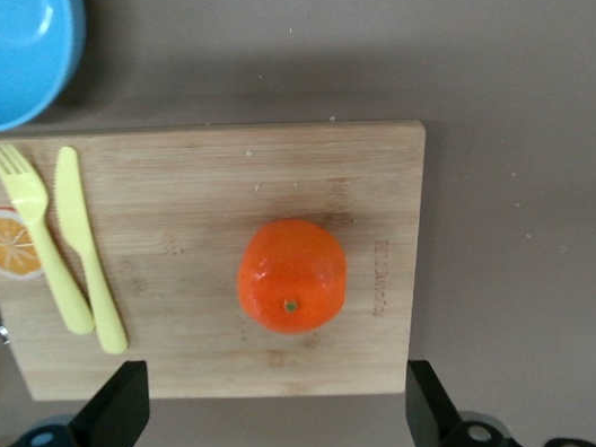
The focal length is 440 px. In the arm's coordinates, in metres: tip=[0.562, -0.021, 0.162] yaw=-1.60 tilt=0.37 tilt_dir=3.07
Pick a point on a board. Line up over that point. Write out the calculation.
Board: at (191, 222)
Spot straight below the gripper: (293, 195)
Offset right in the picture ~ -0.073 m
Offset up in the picture ~ -0.019 m
Picture right, in the arm's axes = (cos(yaw), sin(yaw)) = (cos(-1.60), sin(-1.60)) = (-0.029, -1.000)
Picture up, in the arm's axes = (-sin(yaw), cos(yaw)) = (1.000, -0.029)
Move = offset right * picture right + offset up * picture up = -0.073 * (-0.029, -1.000) + (-0.019) * (1.000, -0.029) = (-0.017, 0.074) m
Goal = tip + move = (0.562, -0.021) + (-0.017, 0.074) = (0.545, 0.053) m
Length of the move = sqrt((-0.017)**2 + 0.074**2) = 0.076 m
Lined up to begin with (within 0.02 m)? 0.076 >= 0.02, so no
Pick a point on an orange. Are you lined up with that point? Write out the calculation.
Orange: at (290, 277)
Spot straight below the gripper: (293, 195)
Offset right in the picture ~ 0.000 m
Offset up in the picture ~ -0.026 m
Picture right, in the arm's axes = (cos(yaw), sin(yaw)) = (cos(-1.60), sin(-1.60)) = (-0.029, -1.000)
Picture up, in the arm's axes = (-sin(yaw), cos(yaw)) = (1.000, -0.029)
Move = offset right * picture right + offset up * picture up = 0.000 * (-0.029, -1.000) + (-0.026) * (1.000, -0.029) = (-0.026, 0.001) m
Goal = tip + move = (0.562, -0.021) + (-0.026, 0.001) = (0.536, -0.020) m
Length of the move = sqrt((-0.026)**2 + 0.001**2) = 0.026 m
Lined up (within 0.02 m)? 0.026 >= 0.02, so no
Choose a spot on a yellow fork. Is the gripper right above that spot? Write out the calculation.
Yellow fork: at (37, 235)
Spot straight below the gripper: (293, 195)
Offset right in the picture ~ -0.180 m
Offset up in the picture ~ -0.023 m
Picture right, in the arm's axes = (cos(yaw), sin(yaw)) = (cos(-1.60), sin(-1.60)) = (-0.029, -1.000)
Picture up, in the arm's axes = (-sin(yaw), cos(yaw)) = (1.000, -0.029)
Move = offset right * picture right + offset up * picture up = -0.180 * (-0.029, -1.000) + (-0.023) * (1.000, -0.029) = (-0.018, 0.181) m
Goal = tip + move = (0.562, -0.021) + (-0.018, 0.181) = (0.544, 0.160) m
Length of the move = sqrt((-0.018)**2 + 0.181**2) = 0.182 m
Lined up (within 0.02 m)? 0.182 >= 0.02, so no
